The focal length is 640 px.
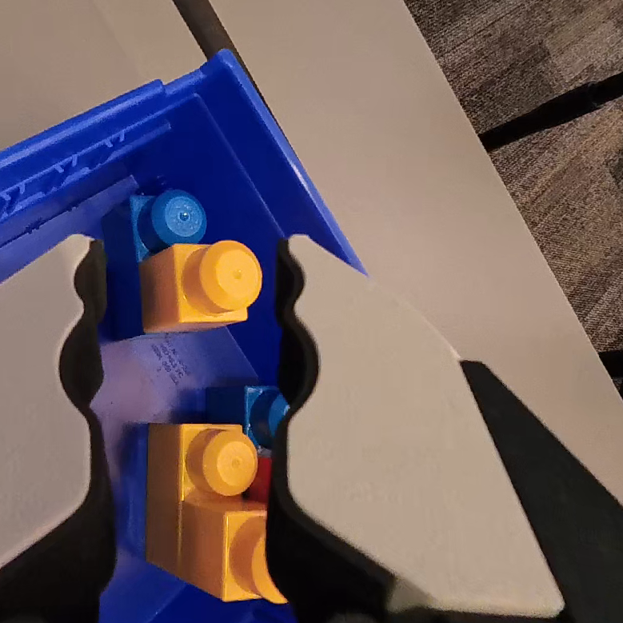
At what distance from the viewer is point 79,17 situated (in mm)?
316

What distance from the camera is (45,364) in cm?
8.8

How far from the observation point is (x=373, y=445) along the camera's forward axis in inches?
3.32

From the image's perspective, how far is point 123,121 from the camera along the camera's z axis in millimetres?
230

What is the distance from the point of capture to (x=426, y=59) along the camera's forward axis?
0.473 metres

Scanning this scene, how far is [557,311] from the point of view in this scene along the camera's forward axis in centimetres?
51.8

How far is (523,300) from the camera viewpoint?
49.6 centimetres
